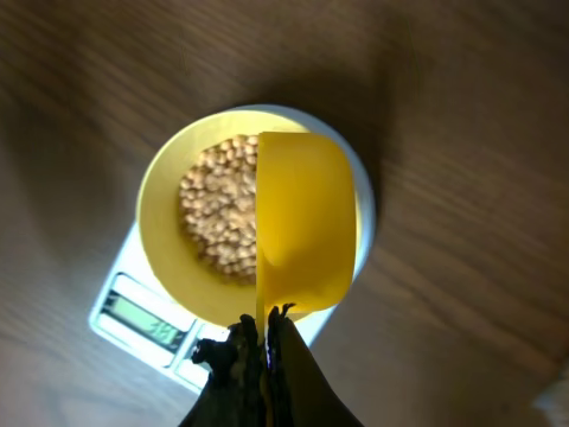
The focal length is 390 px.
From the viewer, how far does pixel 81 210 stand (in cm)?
28.8

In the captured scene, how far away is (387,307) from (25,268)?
28.9cm

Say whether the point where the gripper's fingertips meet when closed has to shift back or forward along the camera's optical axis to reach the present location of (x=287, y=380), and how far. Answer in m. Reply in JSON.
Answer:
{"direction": "back", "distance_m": 0.029}

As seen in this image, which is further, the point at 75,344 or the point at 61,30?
the point at 75,344

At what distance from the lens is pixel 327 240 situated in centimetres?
10.9

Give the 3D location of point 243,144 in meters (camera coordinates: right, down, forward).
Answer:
(-0.025, -0.041, 0.226)

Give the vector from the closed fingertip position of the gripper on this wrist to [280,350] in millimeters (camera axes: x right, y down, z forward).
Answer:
(8, -8, -19)

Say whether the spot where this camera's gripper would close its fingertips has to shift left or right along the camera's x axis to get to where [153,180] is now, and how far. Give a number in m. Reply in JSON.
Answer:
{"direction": "left", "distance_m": 0.063}

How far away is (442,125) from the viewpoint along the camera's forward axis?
270 mm

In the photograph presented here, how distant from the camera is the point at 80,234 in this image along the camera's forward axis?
29.1 centimetres

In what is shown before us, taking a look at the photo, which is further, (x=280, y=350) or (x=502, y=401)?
(x=502, y=401)

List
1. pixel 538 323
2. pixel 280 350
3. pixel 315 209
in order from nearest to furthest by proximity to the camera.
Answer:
1. pixel 280 350
2. pixel 315 209
3. pixel 538 323

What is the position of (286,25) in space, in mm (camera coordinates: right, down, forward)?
(1, -128, 262)

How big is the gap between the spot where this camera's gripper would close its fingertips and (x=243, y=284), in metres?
0.148

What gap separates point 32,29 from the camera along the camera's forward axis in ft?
0.875

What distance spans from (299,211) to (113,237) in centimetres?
23.1

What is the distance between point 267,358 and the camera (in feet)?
0.253

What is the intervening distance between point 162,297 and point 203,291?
0.066m

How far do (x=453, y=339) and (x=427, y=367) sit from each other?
29 millimetres

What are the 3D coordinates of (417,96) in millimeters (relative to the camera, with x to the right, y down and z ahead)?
(89, -79, 268)

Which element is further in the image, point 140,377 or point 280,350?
point 140,377

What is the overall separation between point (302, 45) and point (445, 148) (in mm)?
120

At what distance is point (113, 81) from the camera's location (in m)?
0.271

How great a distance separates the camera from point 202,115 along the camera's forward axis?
0.274 metres

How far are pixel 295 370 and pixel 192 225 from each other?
0.576 ft

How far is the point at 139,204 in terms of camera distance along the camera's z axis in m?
0.201

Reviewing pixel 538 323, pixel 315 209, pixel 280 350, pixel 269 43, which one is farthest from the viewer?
pixel 538 323
